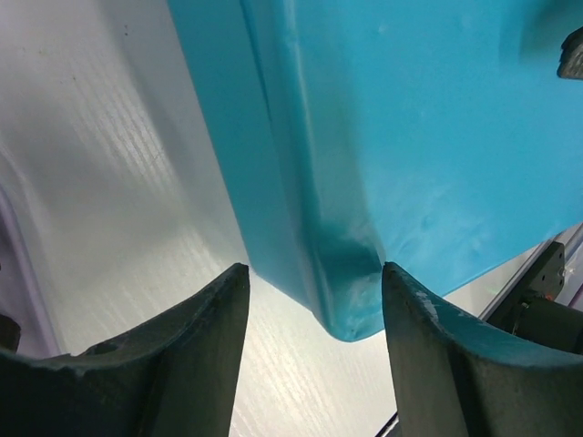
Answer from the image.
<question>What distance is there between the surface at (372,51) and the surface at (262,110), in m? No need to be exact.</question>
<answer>0.04m.</answer>
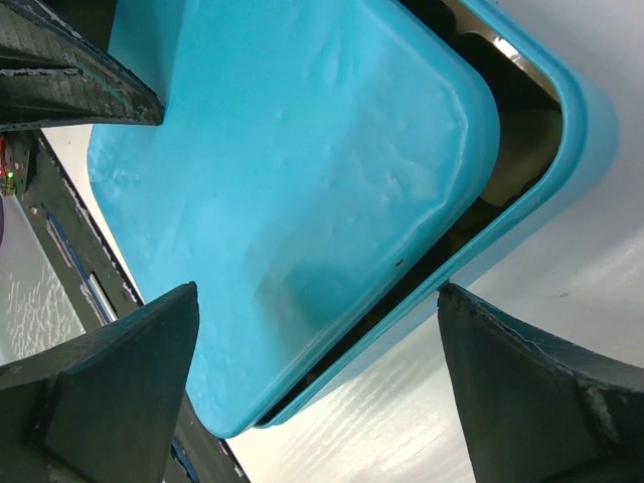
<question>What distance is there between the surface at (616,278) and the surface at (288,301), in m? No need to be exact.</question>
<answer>0.11m.</answer>
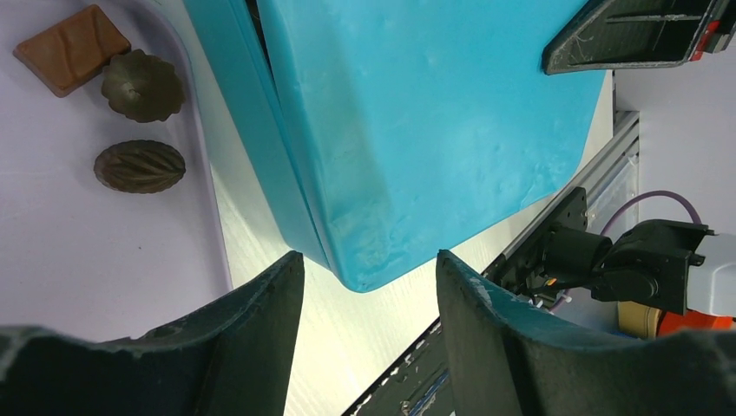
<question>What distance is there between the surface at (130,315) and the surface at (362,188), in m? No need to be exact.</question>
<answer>0.14m.</answer>
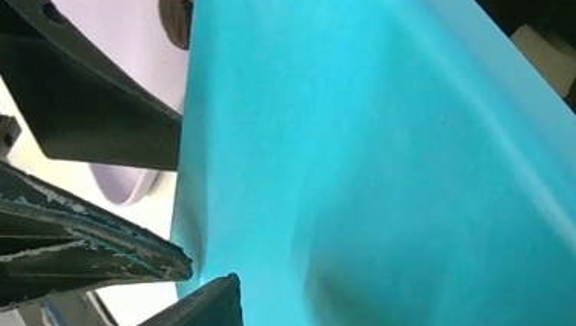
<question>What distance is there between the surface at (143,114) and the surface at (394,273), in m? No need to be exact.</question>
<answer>0.17m.</answer>
